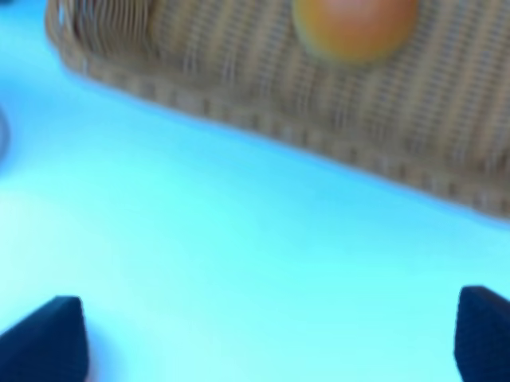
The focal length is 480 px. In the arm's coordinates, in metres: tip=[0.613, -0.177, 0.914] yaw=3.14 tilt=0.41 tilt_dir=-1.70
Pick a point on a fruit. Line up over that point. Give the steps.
Fruit: at (347, 31)
Where the gripper would land: (245, 248)
Error right in the image ≈ 0.053 m
Error up in the image ≈ 0.118 m
Image right, in the arm's axes = (cos(yaw), sin(yaw)) = (cos(3.14), sin(3.14)) = (-1.000, 0.002)
Image up, in the arm's axes = (-sin(yaw), cos(yaw)) = (-0.002, -1.000)
Move = error right × image right + error up × image up = 0.053 × (-1.000, 0.002) + 0.118 × (-0.002, -1.000) = (-0.053, -0.118) m
New position = tip + move = (0.613, -0.177) + (-0.053, -0.118) = (0.560, -0.295) m
Distance to move = √((-0.053)² + (-0.118)²) = 0.129 m
Already lined up (within 0.02 m)? 0.129 ≥ 0.02, so no
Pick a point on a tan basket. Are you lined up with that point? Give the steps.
Tan basket: at (418, 119)
Where the gripper would land: (245, 248)
Error right in the image ≈ 0.105 m
Error up in the image ≈ 0.078 m
Image right, in the arm's axes = (cos(yaw), sin(yaw)) = (cos(3.14), sin(3.14)) = (-1.000, 0.002)
Image up, in the arm's axes = (-sin(yaw), cos(yaw)) = (-0.002, -1.000)
Move = error right × image right + error up × image up = 0.105 × (-1.000, 0.002) + 0.078 × (-0.002, -1.000) = (-0.105, -0.078) m
New position = tip + move = (0.613, -0.177) + (-0.105, -0.078) = (0.508, -0.255) m
Distance to move = √((-0.105)² + (-0.078)²) = 0.131 m
Lined up (within 0.02 m)? 0.131 ≥ 0.02, so no
